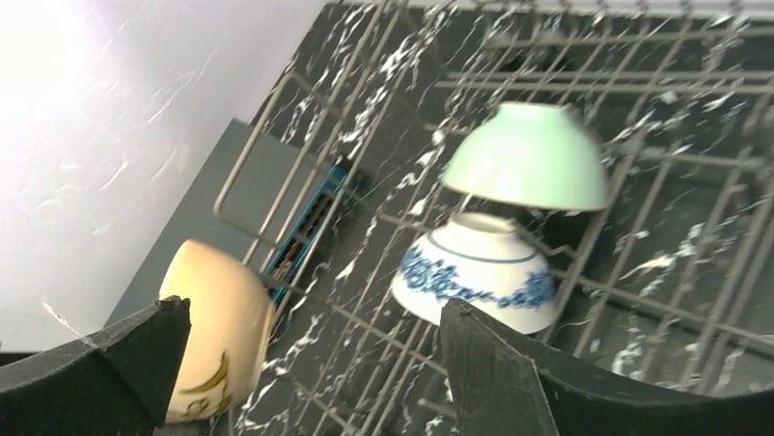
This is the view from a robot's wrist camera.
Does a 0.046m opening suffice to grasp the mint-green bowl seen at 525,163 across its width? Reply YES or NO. NO
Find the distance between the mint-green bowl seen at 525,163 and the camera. 0.296m
